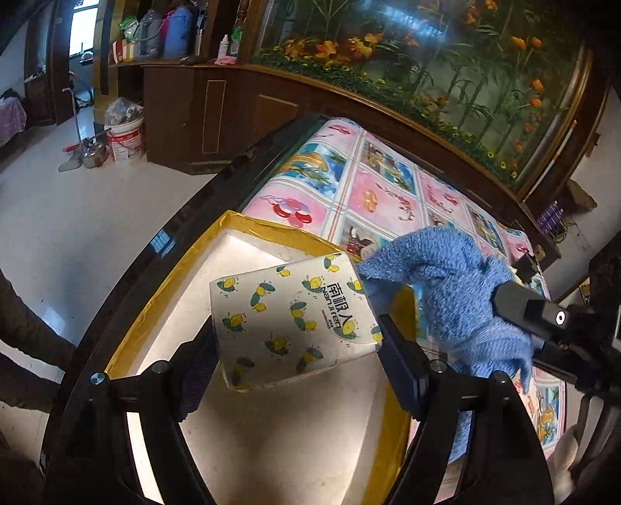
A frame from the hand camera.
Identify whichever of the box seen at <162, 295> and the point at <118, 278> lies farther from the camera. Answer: the point at <118, 278>
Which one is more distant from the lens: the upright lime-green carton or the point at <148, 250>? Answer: not in the image
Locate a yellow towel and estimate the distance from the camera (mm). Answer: not visible
